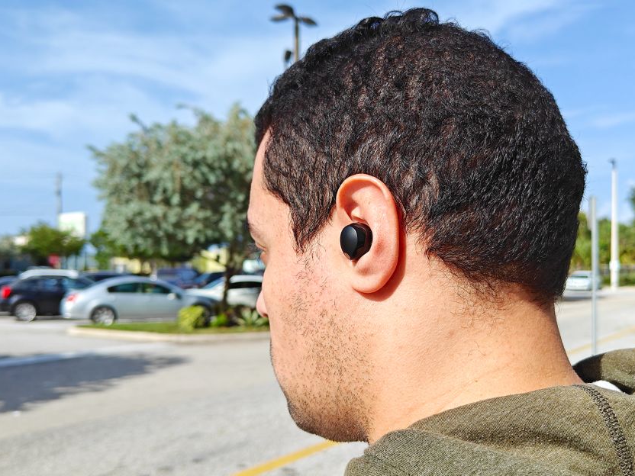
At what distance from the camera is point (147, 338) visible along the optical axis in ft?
50.4

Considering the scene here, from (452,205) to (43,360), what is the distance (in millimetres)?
12677

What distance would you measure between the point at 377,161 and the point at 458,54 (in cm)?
25

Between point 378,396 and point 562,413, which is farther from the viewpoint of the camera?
point 378,396

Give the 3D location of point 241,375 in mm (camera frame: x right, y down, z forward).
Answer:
(-1191, 2162, 10254)

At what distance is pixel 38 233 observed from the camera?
184ft

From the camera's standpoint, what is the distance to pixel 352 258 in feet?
3.28

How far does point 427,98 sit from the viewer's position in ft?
3.39

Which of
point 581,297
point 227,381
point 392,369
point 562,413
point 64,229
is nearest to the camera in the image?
point 562,413

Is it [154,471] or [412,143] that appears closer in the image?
[412,143]

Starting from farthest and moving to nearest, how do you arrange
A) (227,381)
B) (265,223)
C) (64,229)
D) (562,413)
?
(64,229)
(227,381)
(265,223)
(562,413)

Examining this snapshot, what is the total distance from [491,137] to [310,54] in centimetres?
40

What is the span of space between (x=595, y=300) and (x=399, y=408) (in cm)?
973

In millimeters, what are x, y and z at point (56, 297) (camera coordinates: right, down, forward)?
(-9160, 2072, 22963)

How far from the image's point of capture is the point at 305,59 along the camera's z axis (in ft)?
3.99

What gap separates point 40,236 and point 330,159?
5958 cm

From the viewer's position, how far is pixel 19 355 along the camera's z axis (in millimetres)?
13135

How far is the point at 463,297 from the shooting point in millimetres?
981

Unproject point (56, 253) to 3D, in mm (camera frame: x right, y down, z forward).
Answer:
(-22275, 1331, 55838)

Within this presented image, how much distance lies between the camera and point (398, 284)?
3.23 feet

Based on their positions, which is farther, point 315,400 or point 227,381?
point 227,381

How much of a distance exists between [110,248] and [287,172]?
55244 millimetres

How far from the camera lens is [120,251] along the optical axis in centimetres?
4920
